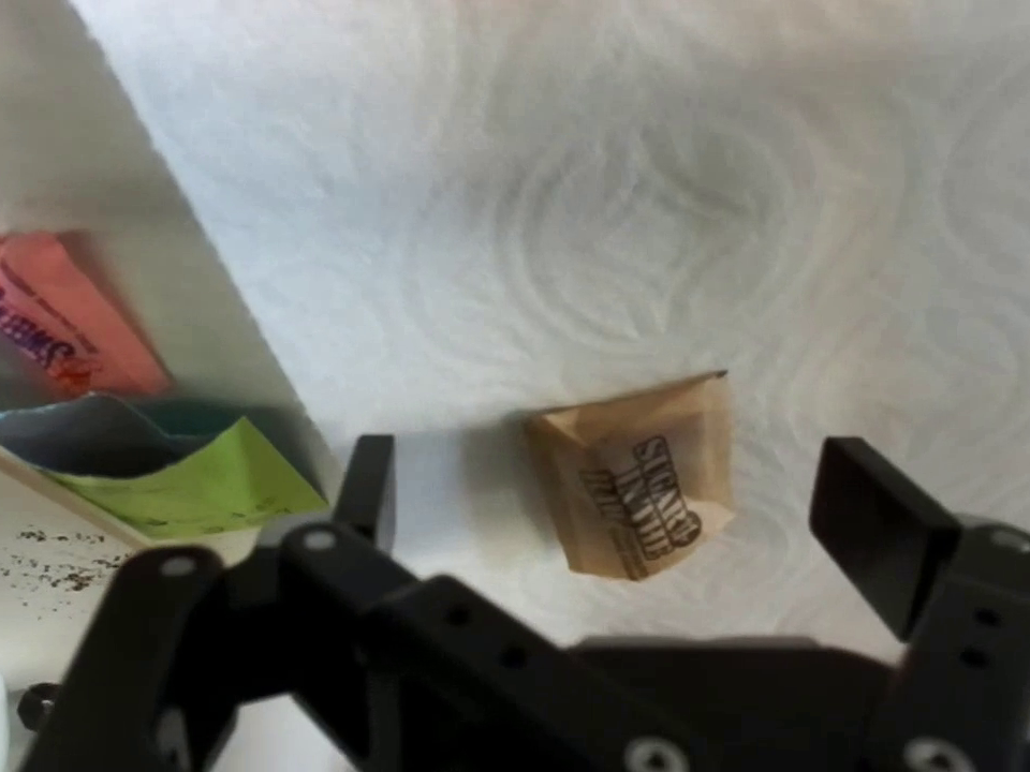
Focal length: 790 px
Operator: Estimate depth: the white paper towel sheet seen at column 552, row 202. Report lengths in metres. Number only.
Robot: 0.146
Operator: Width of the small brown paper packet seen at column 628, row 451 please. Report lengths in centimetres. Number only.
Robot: 4.3
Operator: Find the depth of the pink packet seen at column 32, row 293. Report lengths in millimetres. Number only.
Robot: 160
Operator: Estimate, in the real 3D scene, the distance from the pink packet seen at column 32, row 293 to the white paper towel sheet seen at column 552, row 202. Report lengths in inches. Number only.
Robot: 4.2
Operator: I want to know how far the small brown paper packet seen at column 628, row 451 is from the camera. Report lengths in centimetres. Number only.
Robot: 17.3
